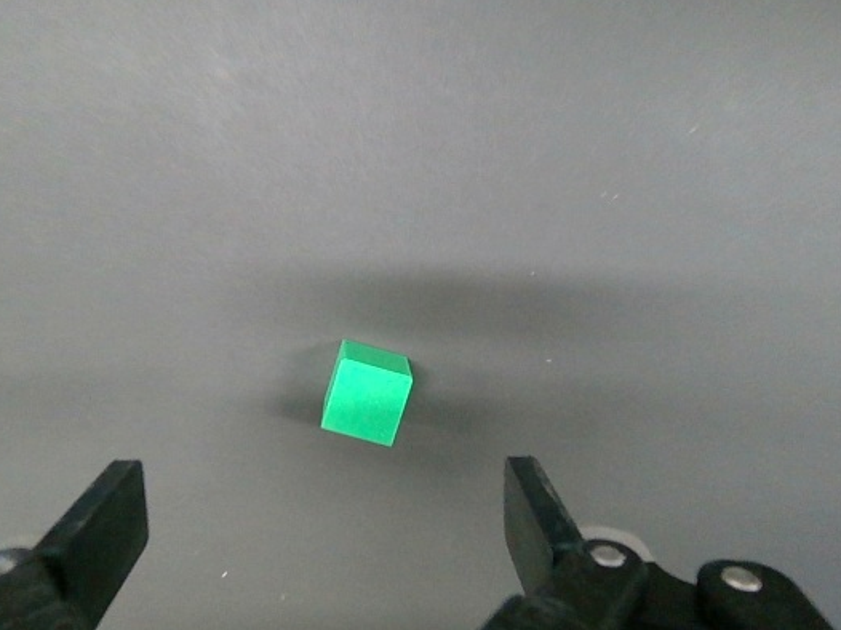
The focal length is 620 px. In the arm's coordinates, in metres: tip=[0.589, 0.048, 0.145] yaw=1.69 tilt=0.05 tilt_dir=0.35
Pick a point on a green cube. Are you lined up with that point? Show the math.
Green cube: at (366, 392)
Going straight down, the gripper lands at: (340, 369)
Error right in the picture ~ 0.012 m
Error up in the picture ~ -0.011 m
Picture right, in the arm's axes = (cos(yaw), sin(yaw)) = (cos(1.69), sin(1.69)) = (-0.119, 0.993)
Picture up, in the arm's axes = (-sin(yaw), cos(yaw)) = (-0.993, -0.119)
Move = error right * picture right + error up * picture up = 0.012 * (-0.119, 0.993) + (-0.011) * (-0.993, -0.119) = (0.009, 0.013) m
New position = tip + move = (0.589, 0.048) + (0.009, 0.013) = (0.598, 0.061) m
Length of the move = sqrt(0.009**2 + 0.013**2) = 0.016 m
Lined up (within 0.02 m)? 0.016 < 0.02, so yes
